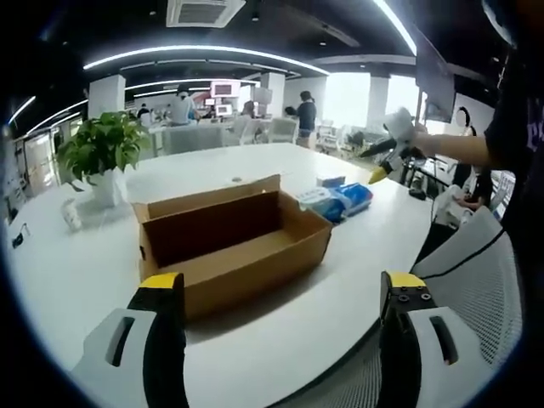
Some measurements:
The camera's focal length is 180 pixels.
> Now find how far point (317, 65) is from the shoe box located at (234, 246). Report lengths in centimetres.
Estimated: 628.8 cm.
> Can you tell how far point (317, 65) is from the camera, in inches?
Roughly 182.9 in from the viewpoint.
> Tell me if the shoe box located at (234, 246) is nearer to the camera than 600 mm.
Yes
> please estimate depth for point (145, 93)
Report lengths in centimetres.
Looks like 420.4 cm.
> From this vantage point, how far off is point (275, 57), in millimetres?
Somewhere near 3954 mm.
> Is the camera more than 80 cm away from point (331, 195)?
No
